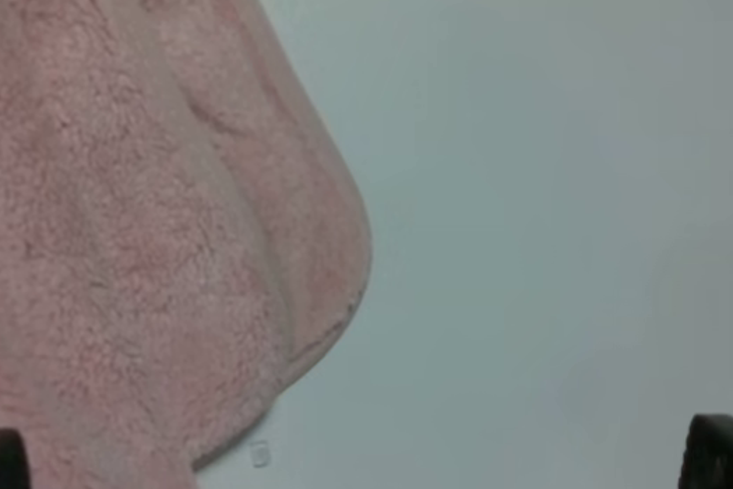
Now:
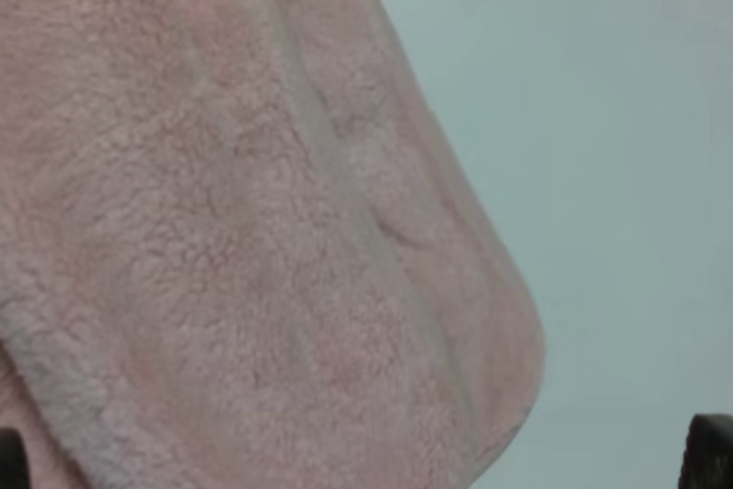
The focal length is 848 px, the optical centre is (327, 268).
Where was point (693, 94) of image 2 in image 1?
out of view
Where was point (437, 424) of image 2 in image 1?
[247, 314]
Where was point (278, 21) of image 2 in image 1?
out of view
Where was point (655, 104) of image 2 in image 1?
[492, 1]
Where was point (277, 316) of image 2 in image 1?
[56, 185]
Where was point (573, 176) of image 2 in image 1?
[405, 71]
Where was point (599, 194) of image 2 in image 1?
[432, 91]
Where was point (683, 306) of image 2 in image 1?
[517, 209]
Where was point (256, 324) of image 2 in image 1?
[28, 191]
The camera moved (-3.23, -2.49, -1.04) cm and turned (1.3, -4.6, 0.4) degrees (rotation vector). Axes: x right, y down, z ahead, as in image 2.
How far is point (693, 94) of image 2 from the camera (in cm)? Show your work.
In image 1: out of view, so can't triangulate
Depth by eye ≈ 27.8 cm
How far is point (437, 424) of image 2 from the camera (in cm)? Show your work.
In image 1: (247, 314)
Lens distortion: small
With the camera's turn undone = (247, 314) rotated by (-1.3, 4.6, -0.4) degrees = (316, 333)
Disparity in x = 316 - 437 = -121 px
Pixels from centre = 316 - 327 = -11 px
Depth = (focal length × move right - pixels from centre × move ahead) / disparity = (848 × (-3.23) - (-11) × (-1.04)) / (-121) = (-2739.04 - 11.44) / (-121) = -2750.48 / (-121) = 22.7 cm
